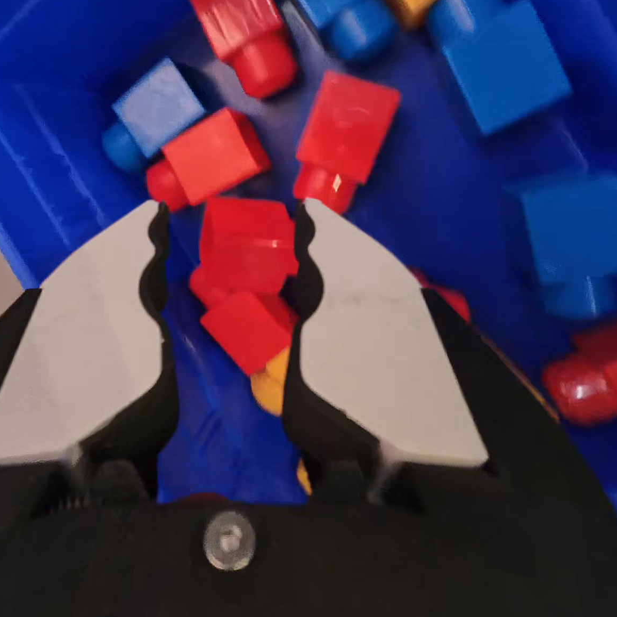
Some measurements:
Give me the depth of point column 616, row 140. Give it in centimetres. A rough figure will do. 17
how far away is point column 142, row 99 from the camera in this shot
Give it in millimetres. 176
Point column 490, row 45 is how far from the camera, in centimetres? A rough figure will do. 16
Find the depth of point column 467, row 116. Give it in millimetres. 178
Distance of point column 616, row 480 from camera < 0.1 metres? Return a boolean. False
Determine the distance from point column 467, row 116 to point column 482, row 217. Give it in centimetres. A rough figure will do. 5
